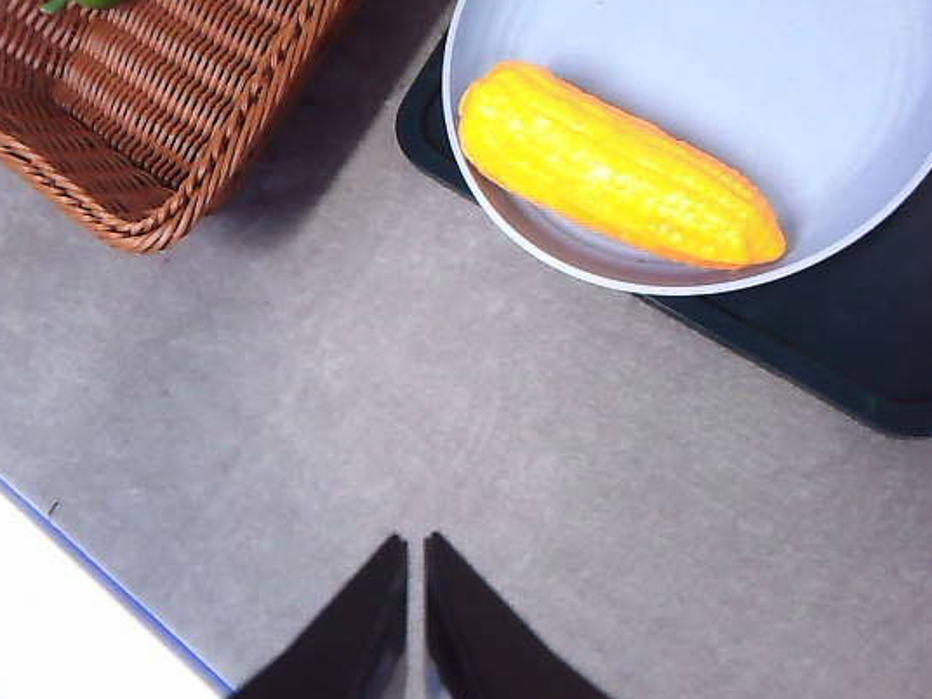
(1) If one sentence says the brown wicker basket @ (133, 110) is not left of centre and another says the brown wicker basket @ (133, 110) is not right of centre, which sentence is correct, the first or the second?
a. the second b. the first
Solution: a. the second
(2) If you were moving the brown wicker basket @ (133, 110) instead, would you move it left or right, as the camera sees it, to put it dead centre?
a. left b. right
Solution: b. right
